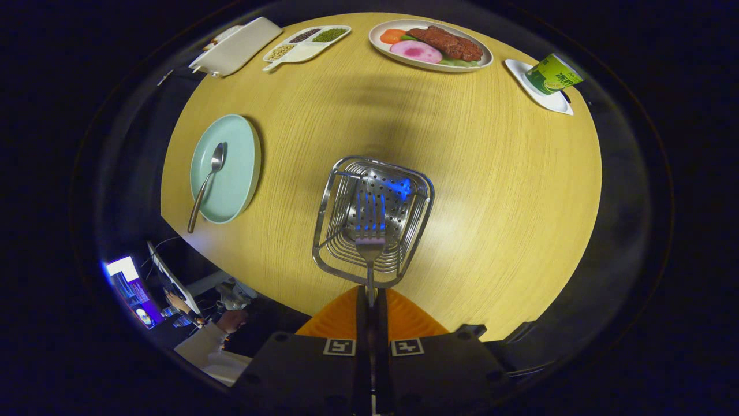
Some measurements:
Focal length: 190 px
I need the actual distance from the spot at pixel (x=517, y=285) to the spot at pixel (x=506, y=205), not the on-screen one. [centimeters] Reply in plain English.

Approximately 15.1 centimetres.

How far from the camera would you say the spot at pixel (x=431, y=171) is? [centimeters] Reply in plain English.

21.4 centimetres.

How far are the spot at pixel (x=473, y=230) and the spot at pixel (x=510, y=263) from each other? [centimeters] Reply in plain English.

9.1 centimetres or so.

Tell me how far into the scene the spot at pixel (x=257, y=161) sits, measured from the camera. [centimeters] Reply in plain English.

22.3 centimetres, roughly.

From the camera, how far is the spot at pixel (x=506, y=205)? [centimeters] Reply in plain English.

Somewhere near 20.7 centimetres.

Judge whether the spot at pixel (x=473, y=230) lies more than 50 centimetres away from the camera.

No.

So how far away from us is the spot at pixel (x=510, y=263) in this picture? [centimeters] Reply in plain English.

Roughly 21.5 centimetres from the viewpoint.

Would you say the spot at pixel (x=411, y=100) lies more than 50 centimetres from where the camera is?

No.

